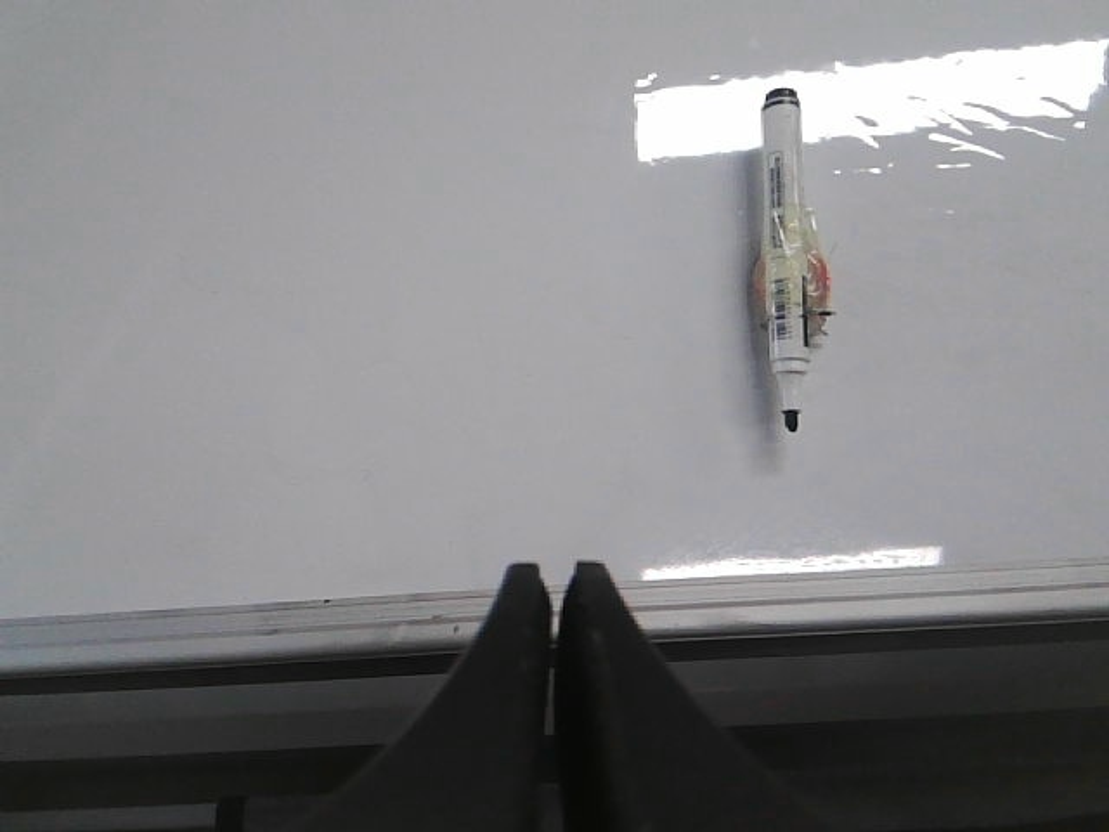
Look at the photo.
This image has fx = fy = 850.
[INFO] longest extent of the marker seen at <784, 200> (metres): 0.137
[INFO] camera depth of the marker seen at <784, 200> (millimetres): 329
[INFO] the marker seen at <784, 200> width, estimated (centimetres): 1.6
